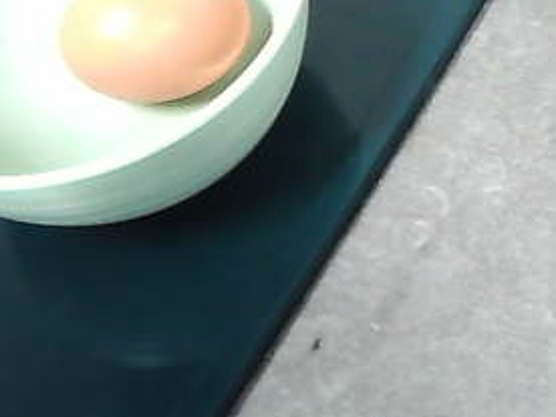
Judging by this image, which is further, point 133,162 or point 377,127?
point 377,127

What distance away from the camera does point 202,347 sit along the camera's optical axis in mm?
261

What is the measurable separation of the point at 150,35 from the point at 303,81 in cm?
5.6

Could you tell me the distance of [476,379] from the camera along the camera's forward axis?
242 mm

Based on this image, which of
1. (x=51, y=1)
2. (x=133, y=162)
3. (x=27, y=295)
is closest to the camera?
(x=133, y=162)

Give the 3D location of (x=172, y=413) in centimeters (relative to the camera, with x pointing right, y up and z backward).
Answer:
(-2.8, -5.5, -25.0)

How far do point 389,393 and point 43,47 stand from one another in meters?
0.161

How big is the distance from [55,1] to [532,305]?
182mm

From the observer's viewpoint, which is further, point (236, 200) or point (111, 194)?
point (236, 200)

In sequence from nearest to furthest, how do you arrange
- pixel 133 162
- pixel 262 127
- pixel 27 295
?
1. pixel 133 162
2. pixel 262 127
3. pixel 27 295

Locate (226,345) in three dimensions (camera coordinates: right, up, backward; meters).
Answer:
(-0.014, -0.038, -0.256)

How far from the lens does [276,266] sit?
26.6cm

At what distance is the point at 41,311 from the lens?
0.280m

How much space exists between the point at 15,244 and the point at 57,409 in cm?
5.9

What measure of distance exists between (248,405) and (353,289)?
45 mm

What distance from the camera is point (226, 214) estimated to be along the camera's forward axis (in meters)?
0.284

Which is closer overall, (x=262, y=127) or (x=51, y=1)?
(x=262, y=127)

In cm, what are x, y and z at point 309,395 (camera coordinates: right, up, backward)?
(0.9, -5.2, -25.1)

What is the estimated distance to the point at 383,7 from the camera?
12.39 inches

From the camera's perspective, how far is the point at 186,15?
273 mm

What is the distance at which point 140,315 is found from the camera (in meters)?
0.272

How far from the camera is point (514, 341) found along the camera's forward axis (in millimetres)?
245

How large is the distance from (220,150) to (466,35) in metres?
0.109
